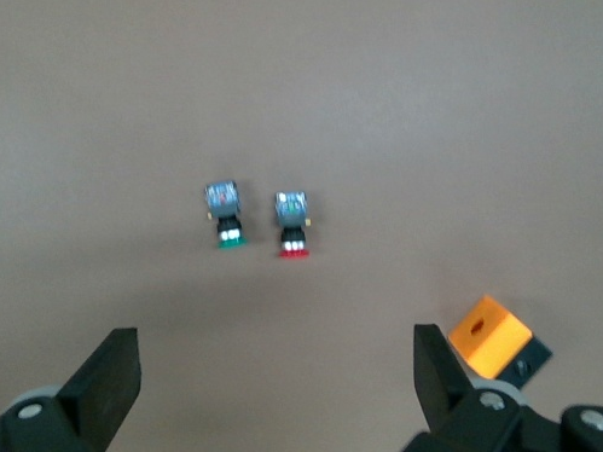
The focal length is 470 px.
Q: To line the hand up with the orange block, how far left or right, and how far up or down, in inches? Answer in a sentence.
A: The gripper is lined up with the orange block once it moves 8 inches to the right and 6 inches down.
Q: Estimate depth: the orange block. Give it in inches. Answer in a sentence.
A: The orange block appears at a camera distance of 20 inches.
